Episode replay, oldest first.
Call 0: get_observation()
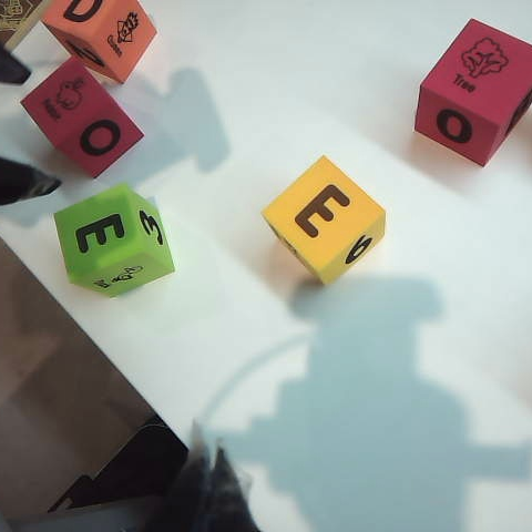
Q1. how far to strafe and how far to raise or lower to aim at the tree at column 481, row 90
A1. Right 12.7cm, up 1.8cm.

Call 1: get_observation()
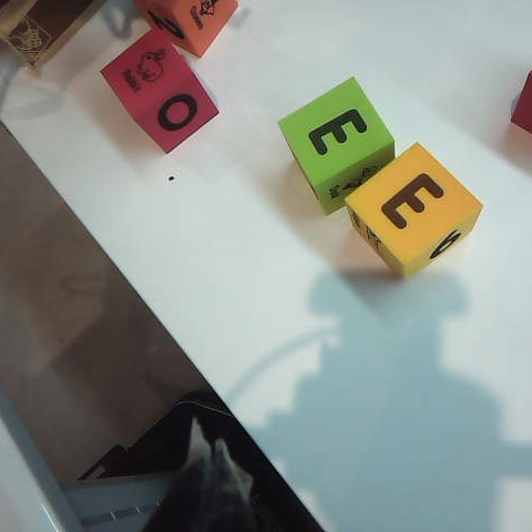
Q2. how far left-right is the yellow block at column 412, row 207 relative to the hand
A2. Right 8.7cm.

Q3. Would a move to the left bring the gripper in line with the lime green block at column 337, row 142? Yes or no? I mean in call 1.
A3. No.

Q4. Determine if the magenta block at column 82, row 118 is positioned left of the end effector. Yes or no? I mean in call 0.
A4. Yes.

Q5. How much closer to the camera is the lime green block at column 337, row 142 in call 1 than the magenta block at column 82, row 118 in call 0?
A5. 5.1cm.

